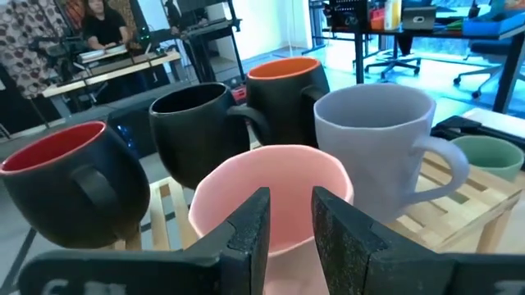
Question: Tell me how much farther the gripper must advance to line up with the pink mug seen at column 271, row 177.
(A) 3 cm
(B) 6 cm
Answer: B

